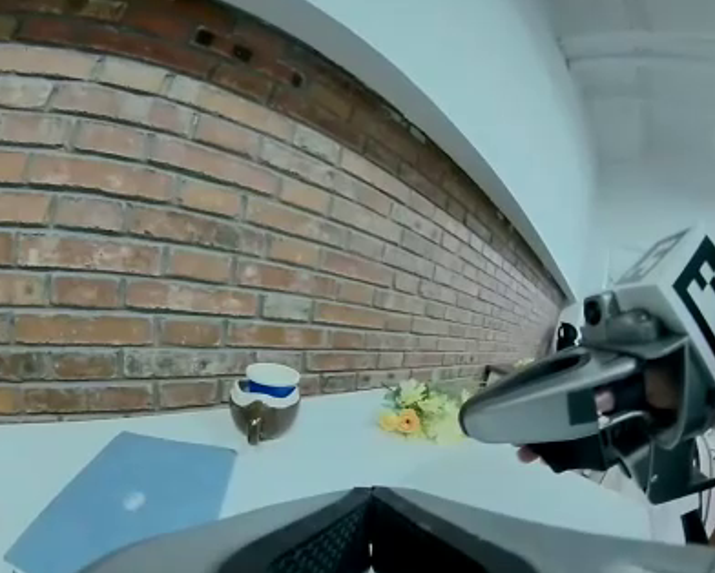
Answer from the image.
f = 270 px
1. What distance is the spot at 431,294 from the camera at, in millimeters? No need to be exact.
It's about 904 mm away.
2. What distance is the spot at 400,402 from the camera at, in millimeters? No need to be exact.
It's about 463 mm away.
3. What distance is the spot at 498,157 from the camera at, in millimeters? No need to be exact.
It's about 832 mm away.
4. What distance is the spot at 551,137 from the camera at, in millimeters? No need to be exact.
It's about 1214 mm away.
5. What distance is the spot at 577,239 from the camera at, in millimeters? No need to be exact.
It's about 1898 mm away.
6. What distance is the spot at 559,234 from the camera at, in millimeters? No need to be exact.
It's about 1463 mm away.
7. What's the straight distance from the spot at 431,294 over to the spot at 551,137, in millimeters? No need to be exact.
It's about 1150 mm.
